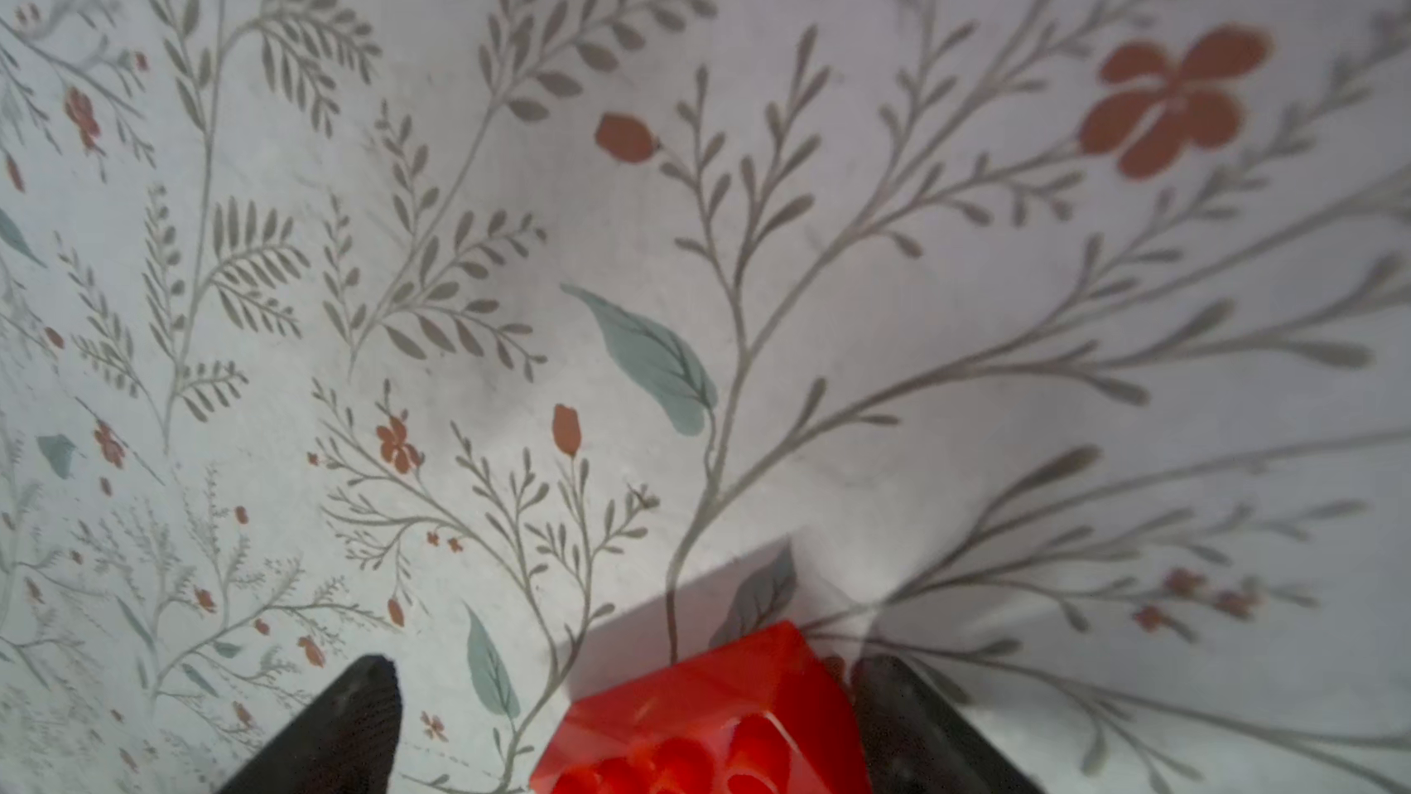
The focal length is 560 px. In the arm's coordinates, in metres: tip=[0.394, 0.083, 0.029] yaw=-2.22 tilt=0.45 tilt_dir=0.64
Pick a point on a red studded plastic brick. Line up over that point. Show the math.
Red studded plastic brick: pixel (702, 769)
Spot straight below the gripper: (670, 613)
Offset right in the picture ~ 0.013 m
Offset up in the picture ~ -0.010 m
Picture right, in the arm's axes = (cos(yaw), sin(yaw)) = (cos(-2.22), sin(-2.22)) = (-0.605, -0.797)
Picture up, in the arm's axes = (-sin(yaw), cos(yaw)) = (0.797, -0.605)
Move = offset right * picture right + offset up * picture up = 0.013 * (-0.605, -0.797) + (-0.010) * (0.797, -0.605) = (-0.016, -0.004) m
New position = tip + move = (0.394, 0.083) + (-0.016, -0.004) = (0.378, 0.079) m
Distance to move = sqrt((-0.016)**2 + (-0.004)**2) = 0.016 m
Lined up already (within 0.02 m)? 0.016 < 0.02, so yes
